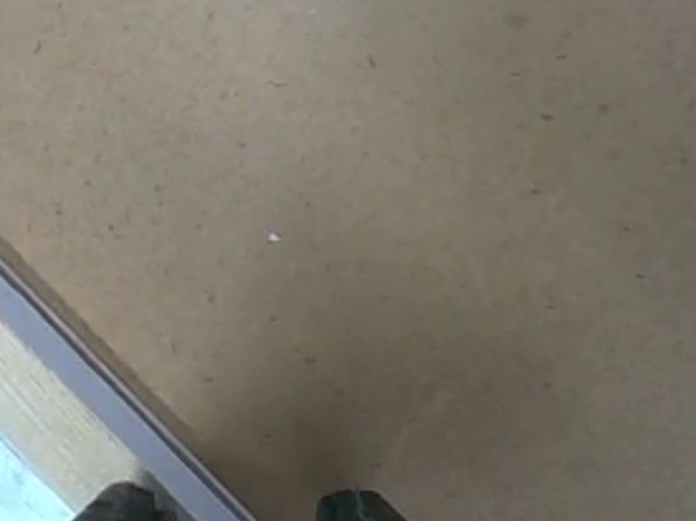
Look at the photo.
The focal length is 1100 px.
Input: Can you tell how far the point at [555, 466] is from the camera? Roughly is fine.
Output: The point at [555, 466] sits 15 centimeters from the camera.
Input: Quick one: depth of the point at [497, 44]? Roughly is fine.
Output: Seen from the camera, the point at [497, 44] lies at a depth of 13 centimeters.
Input: How far is it from the point at [492, 16] over to the point at [459, 198]? Roughly is fine.
Output: The real-world distance between the point at [492, 16] and the point at [459, 198] is approximately 2 centimeters.
Input: Q: distance between the point at [687, 130] and the point at [345, 479]? Roughly is fine.
Output: The point at [345, 479] lies at a distance from the point at [687, 130] of about 6 centimeters.
Input: Give the depth of the point at [459, 198] relative to the camera. Roughly is fine.
Output: The camera is separated from the point at [459, 198] by 14 centimeters.
Input: Which is at a greater distance from the camera, the point at [687, 130] or the point at [345, 479]?
Output: Of the point at [687, 130] and the point at [345, 479], the one with the larger depth is the point at [345, 479].
Input: More than 7.2 centimeters between the camera and the point at [492, 16]?
Output: Yes.
Input: Find the distance between the point at [494, 67] and the camera. Roughly is fine.
Output: The range from the camera to the point at [494, 67] is 13 centimeters.
